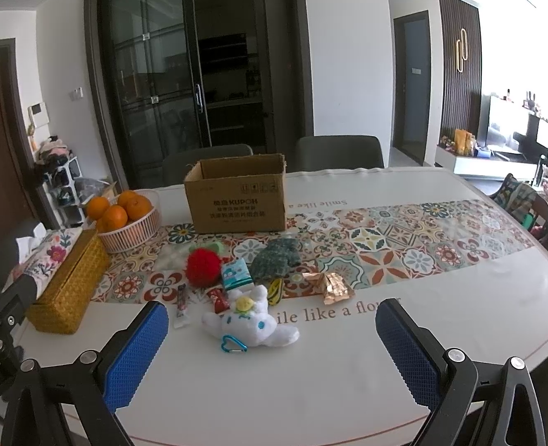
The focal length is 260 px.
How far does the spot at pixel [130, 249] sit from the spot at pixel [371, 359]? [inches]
approximately 24.0 inches
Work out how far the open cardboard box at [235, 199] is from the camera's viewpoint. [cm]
approximately 57.2 centimetres
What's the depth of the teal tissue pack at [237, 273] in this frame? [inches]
approximately 18.4 inches
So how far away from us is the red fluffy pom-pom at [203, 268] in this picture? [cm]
approximately 46.0 centimetres
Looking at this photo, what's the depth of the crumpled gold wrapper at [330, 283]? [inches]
approximately 16.8 inches
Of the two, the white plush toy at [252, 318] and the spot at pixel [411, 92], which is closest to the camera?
the white plush toy at [252, 318]
